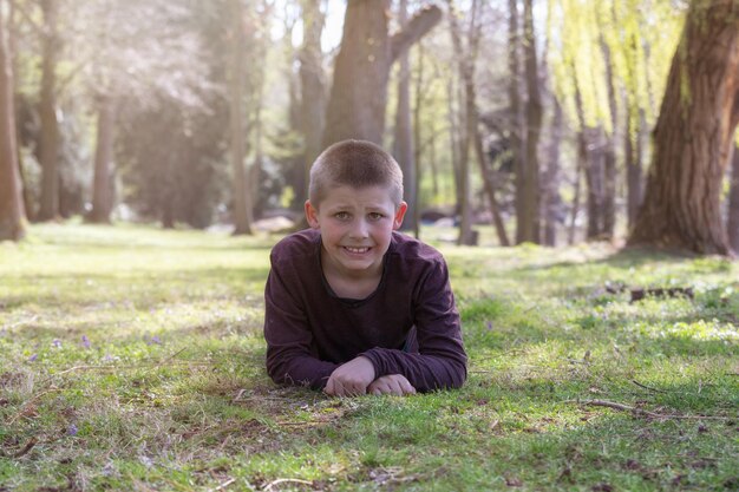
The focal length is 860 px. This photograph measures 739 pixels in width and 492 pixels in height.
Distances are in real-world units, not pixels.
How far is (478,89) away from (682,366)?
2411 cm

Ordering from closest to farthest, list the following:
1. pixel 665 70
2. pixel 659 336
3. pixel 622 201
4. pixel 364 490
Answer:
pixel 364 490, pixel 659 336, pixel 665 70, pixel 622 201

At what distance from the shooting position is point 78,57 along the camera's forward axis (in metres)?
27.5

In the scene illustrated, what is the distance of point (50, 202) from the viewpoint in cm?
2922

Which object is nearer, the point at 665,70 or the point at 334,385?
the point at 334,385

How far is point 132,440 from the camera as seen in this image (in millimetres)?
3195

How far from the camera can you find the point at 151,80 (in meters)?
27.4

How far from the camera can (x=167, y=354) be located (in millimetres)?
5199

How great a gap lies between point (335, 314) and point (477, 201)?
51.5m

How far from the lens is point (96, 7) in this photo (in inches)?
998

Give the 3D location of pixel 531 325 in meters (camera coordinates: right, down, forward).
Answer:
(1.16, 0.56, 6.11)

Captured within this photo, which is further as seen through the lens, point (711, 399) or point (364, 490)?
point (711, 399)

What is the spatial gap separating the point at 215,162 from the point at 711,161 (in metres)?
28.7

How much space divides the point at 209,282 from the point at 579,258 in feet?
18.6

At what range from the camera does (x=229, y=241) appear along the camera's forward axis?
24812 mm

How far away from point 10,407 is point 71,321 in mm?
3140

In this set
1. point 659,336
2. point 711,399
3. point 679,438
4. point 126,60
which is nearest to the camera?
point 679,438

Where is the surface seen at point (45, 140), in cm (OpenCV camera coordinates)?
(-1087, -352, 2877)

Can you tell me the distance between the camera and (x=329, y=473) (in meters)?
2.74

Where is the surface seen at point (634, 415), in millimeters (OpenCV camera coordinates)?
(1058, 679, 3424)

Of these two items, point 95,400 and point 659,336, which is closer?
point 95,400

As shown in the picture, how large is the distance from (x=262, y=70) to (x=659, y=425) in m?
36.4

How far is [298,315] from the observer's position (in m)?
4.25
